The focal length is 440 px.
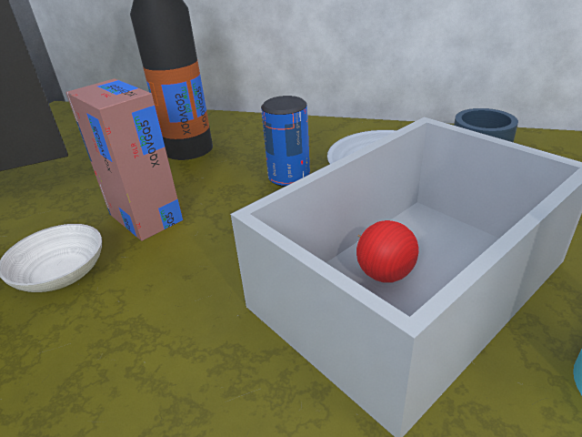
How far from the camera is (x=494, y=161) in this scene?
0.496m

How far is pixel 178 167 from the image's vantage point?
74.8 cm

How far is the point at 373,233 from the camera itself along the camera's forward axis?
17.92 inches

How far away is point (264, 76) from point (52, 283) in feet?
2.039

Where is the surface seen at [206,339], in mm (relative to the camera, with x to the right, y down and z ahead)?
(-84, 120, 437)

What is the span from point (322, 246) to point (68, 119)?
2.457ft

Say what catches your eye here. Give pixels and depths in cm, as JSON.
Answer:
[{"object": "bowl", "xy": [51, 258], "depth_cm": 55.3}, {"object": "can", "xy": [285, 138], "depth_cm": 62.1}, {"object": "box", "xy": [127, 155], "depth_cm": 51.9}]

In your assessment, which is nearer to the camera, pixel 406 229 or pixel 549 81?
pixel 406 229

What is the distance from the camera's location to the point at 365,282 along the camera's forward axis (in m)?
0.484

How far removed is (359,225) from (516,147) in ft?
0.625

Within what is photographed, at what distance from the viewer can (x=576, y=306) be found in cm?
44.2

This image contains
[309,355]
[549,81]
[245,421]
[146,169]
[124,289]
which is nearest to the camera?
[245,421]

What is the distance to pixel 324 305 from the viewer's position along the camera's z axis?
0.342 metres

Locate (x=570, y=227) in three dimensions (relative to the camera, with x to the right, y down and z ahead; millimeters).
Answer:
(287, 9, 451)

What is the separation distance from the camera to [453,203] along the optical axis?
0.564 m

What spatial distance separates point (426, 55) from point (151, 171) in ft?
1.830

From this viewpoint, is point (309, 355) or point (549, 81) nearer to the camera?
point (309, 355)

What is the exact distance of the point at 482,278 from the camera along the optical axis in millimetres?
318
